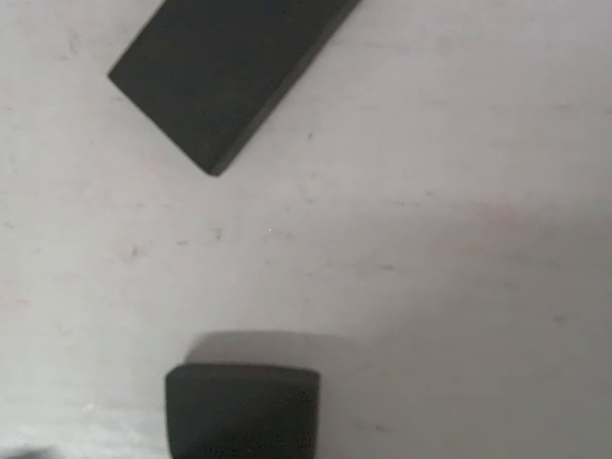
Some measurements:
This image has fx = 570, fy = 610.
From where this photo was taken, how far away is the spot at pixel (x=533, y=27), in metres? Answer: The spot at pixel (x=533, y=27) sits about 0.089 m away.
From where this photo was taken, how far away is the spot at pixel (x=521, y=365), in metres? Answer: The spot at pixel (x=521, y=365) sits about 0.091 m away.
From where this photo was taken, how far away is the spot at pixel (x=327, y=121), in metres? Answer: The spot at pixel (x=327, y=121) sits about 0.091 m away.
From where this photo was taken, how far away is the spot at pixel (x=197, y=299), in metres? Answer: The spot at pixel (x=197, y=299) sits about 0.093 m away.
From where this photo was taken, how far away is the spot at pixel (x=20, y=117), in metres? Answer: The spot at pixel (x=20, y=117) sits about 0.093 m away.
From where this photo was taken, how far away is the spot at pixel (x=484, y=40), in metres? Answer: The spot at pixel (x=484, y=40) sits about 0.089 m away.
